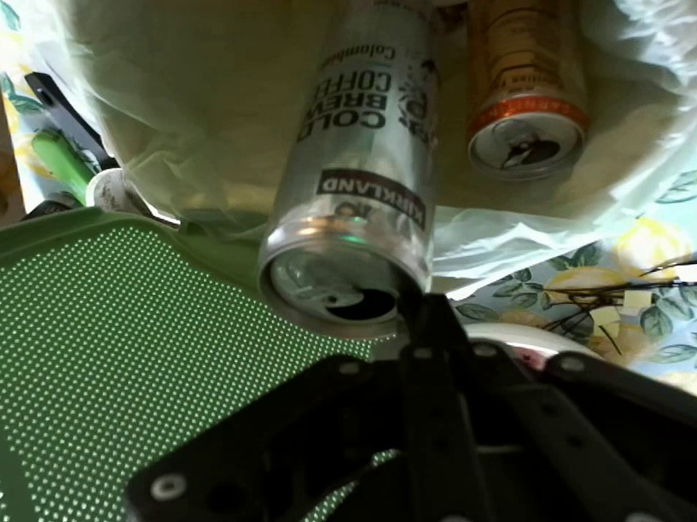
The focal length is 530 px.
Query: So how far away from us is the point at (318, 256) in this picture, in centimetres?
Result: 16.0
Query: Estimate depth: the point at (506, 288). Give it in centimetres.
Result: 61.7
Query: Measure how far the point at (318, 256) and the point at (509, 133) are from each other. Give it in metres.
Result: 0.142
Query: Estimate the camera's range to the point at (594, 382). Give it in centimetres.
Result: 11.5
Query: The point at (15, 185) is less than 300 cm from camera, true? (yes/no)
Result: yes
